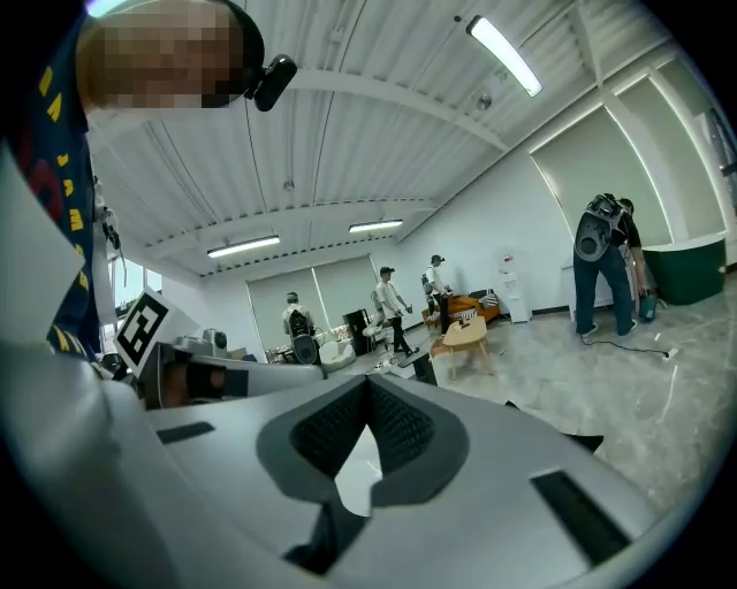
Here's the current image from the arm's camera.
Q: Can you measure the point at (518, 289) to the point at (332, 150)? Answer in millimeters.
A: 3504
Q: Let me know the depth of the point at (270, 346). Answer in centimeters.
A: 394.6
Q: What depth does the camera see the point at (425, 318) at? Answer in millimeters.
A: 4316
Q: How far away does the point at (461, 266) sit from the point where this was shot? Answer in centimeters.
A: 364.2
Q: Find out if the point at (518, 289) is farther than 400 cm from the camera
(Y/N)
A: N
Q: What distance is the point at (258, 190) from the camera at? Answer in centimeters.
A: 187.6
